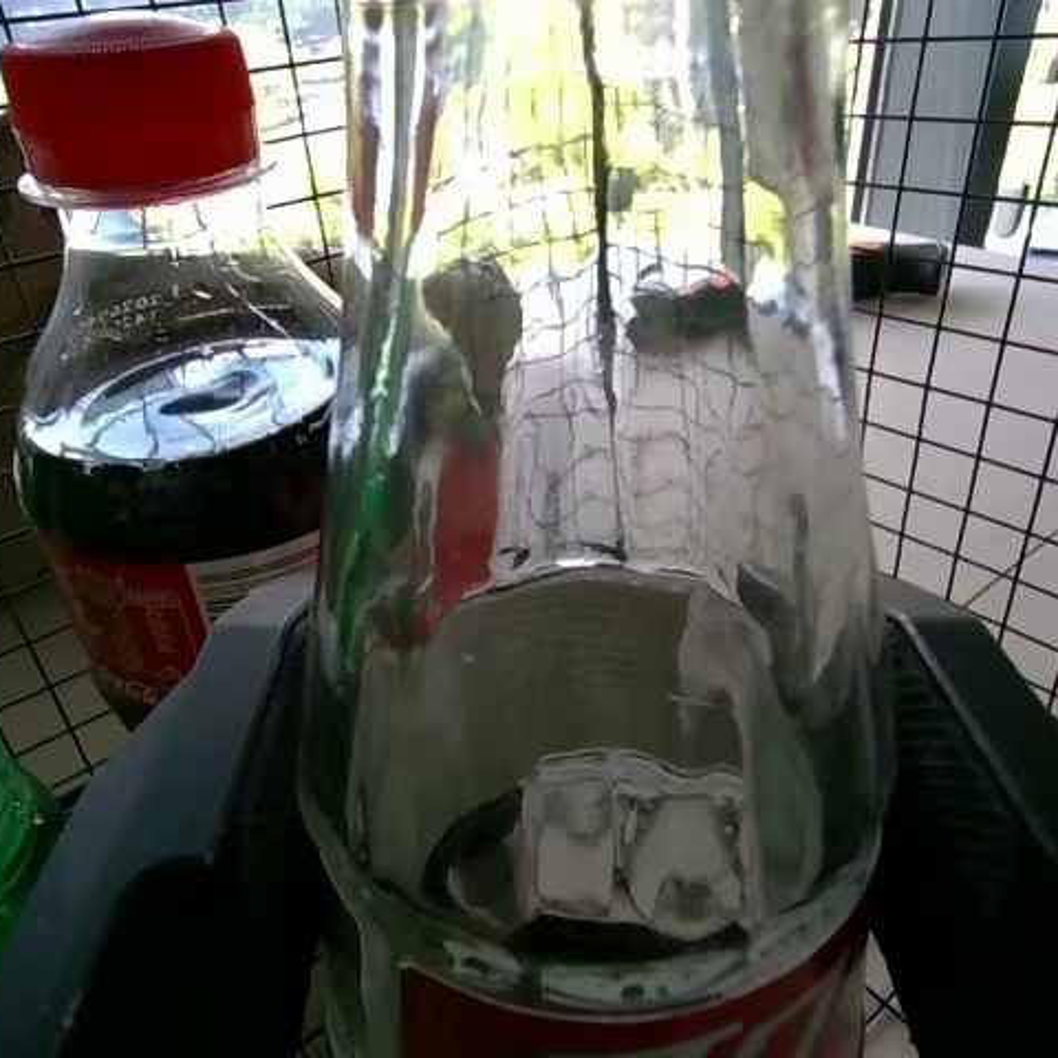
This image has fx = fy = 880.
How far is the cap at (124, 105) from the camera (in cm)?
11.0
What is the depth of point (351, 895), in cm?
6.4
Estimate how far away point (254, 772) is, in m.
0.064
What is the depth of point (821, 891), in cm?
6.3
